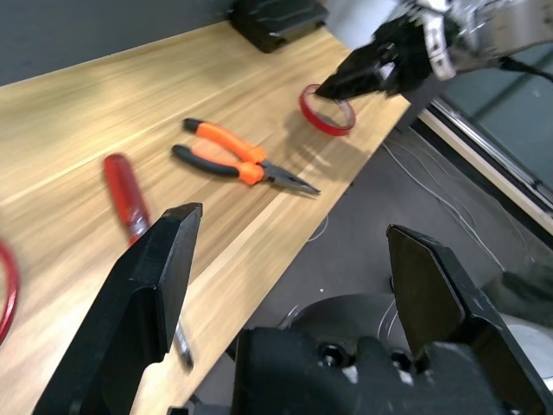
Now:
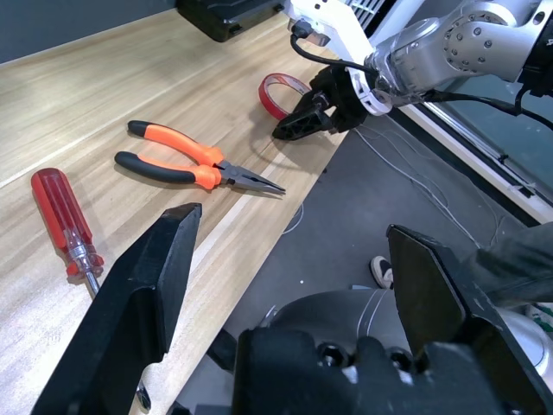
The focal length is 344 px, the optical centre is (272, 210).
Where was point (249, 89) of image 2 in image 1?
[290, 97]
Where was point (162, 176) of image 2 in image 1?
[211, 169]
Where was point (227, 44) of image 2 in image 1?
[272, 55]
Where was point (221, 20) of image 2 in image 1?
[268, 33]
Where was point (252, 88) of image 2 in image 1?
[293, 96]
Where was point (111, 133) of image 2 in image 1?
[168, 128]
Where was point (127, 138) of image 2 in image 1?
[182, 133]
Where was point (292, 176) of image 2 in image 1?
[324, 182]
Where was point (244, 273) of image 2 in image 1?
[278, 261]
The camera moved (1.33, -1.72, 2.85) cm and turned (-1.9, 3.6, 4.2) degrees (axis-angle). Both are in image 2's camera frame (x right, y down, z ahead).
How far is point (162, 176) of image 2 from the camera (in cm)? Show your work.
Match in image 1: (211, 169)
Lens distortion: small
With the camera's turn undone = (211, 169) rotated by (1.9, -3.6, -4.2) degrees = (185, 162)
Disparity in x = 185 − 162 = 23 px
Pixels from centre = 185 − 272 = -87 px
Depth = (focal length × move right − pixels from centre × move ahead) / disparity = (344 × 1.33 − (-87) × 2.85) / 23 = (457.52 − (-247.95)) / 23 = 705.47 / 23 = 30.7 cm
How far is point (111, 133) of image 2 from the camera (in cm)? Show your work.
Match in image 1: (168, 128)
Lens distortion: small
With the camera's turn undone = (168, 128) rotated by (1.9, -3.6, -4.2) degrees = (137, 123)
Disparity in x = 137 − 111 = 26 px
Pixels from centre = 137 − 272 = -135 px
Depth = (focal length × move right − pixels from centre × move ahead) / disparity = (344 × 1.33 − (-135) × 2.85) / 26 = (457.52 − (-384.75)) / 26 = 842.27 / 26 = 32.4 cm
